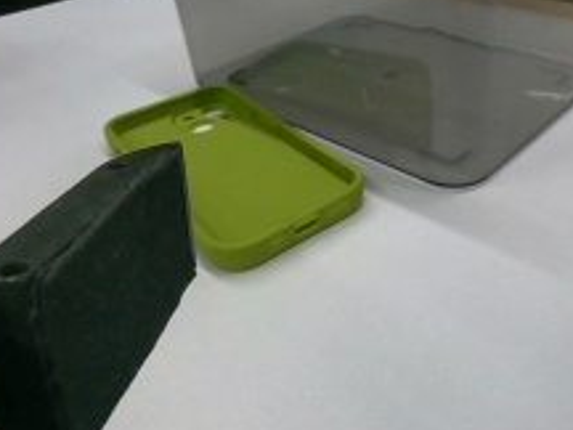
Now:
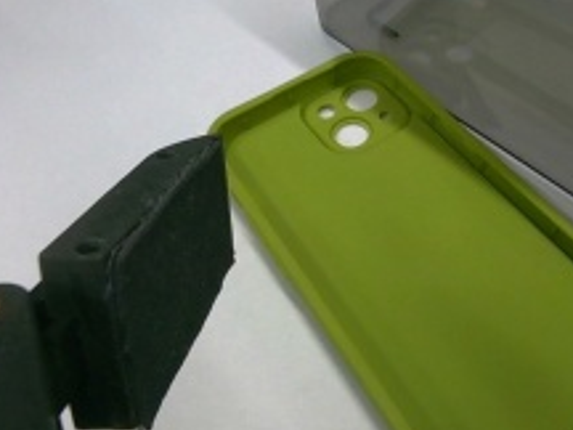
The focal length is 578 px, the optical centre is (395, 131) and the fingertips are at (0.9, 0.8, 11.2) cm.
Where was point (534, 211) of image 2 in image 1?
[304, 146]
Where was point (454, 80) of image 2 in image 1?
[276, 101]
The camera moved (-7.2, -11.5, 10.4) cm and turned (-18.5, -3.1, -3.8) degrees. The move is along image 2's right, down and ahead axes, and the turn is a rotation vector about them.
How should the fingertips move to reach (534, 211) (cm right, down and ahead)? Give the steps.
Same point in image 1: (304, 146)
Lens distortion: small
With the camera's turn undone = (304, 146) rotated by (18.5, 3.1, 3.8) degrees = (338, -51)
Disparity in y = -51 - 211 = -262 px
Pixels from centre = -51 - 131 = -182 px
Depth = (focal length * move down - pixels from centre * move ahead) / disparity = (578 * (-11.5) - (-182) * 10.4) / (-262) = (-6647 - (-1892.8)) / (-262) = -4754.2 / (-262) = 18.1 cm
Right of the camera = (x - centre x) * depth / focal length = (534 - 395) * 18.1 / 578 = 4.4 cm
Down from the camera = (y - centre y) * depth / focal length = (211 - 131) * 18.1 / 578 = 2.5 cm
From the fingertips = (right, down, depth) - fingertips = (4.4, 2.5, 18.1) - (0.9, 0.8, 11.2) = (3.5, 1.7, 6.9) cm
If I closed now, would that point be between the fingertips? no
